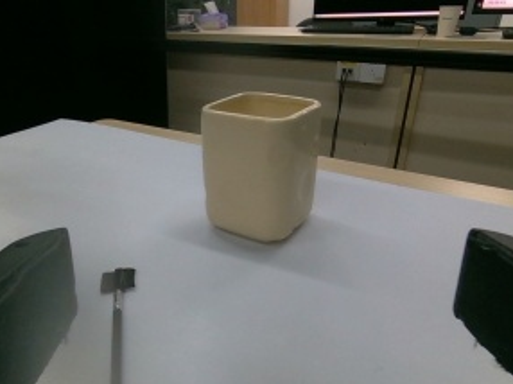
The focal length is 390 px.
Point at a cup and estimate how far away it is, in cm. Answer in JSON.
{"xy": [259, 126], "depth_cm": 28.5}
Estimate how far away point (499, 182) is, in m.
1.346
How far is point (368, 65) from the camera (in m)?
1.373
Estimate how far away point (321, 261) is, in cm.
31.7
